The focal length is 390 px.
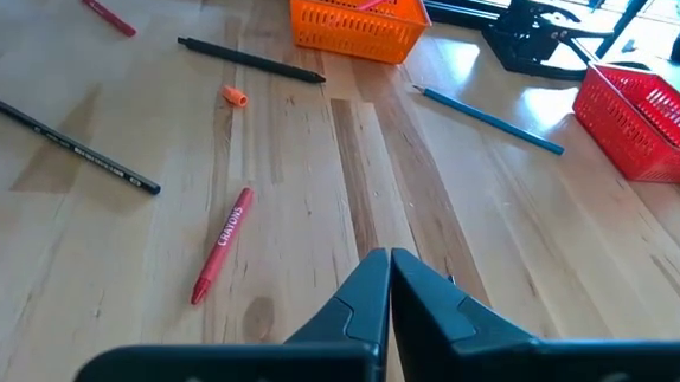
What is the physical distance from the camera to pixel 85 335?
190mm

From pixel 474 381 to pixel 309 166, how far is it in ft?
0.853

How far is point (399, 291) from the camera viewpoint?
0.284ft

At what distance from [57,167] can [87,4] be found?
0.221 meters

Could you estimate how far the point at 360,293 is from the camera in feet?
0.248

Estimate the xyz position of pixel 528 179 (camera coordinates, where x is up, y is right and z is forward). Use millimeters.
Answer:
(11, 176, 351)

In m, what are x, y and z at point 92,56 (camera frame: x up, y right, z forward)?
(0.114, -0.208, 0.332)

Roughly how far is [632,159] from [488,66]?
0.660 ft

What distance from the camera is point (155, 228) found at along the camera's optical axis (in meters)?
0.237

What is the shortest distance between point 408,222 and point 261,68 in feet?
0.689

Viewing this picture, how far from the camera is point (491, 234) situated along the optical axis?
0.294 metres

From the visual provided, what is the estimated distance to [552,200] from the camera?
0.338m

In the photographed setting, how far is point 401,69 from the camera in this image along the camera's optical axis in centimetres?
43.5

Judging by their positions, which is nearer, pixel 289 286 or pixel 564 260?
pixel 289 286

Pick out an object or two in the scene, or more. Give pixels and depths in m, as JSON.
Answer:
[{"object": "dark pencil", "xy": [66, 140], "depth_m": 0.262}, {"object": "red crayon", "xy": [222, 245], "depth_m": 0.231}, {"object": "black pen", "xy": [250, 58], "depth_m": 0.372}, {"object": "blue stick", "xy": [492, 120], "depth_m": 0.398}, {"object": "orange eraser", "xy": [233, 96], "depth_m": 0.327}]

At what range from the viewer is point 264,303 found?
0.219 m

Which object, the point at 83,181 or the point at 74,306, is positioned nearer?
the point at 74,306

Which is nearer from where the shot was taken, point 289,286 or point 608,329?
point 289,286
